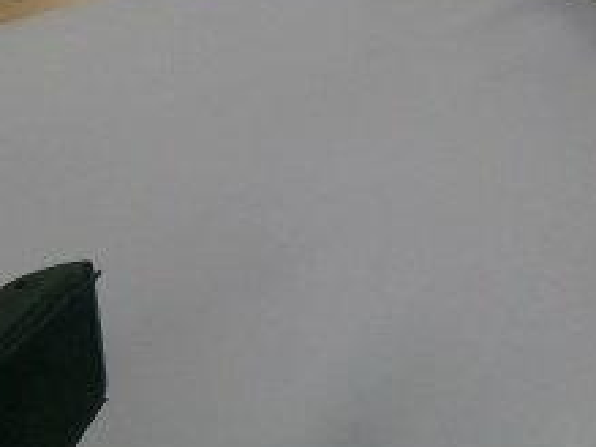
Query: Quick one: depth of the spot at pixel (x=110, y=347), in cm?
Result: approx. 18.9 cm
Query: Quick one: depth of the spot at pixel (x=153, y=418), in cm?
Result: approx. 17.1 cm
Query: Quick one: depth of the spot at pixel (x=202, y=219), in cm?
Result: approx. 23.3 cm
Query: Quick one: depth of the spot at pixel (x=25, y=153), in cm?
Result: approx. 26.2 cm
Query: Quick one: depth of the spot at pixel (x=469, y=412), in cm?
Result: approx. 17.2 cm
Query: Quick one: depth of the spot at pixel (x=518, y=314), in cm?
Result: approx. 19.9 cm
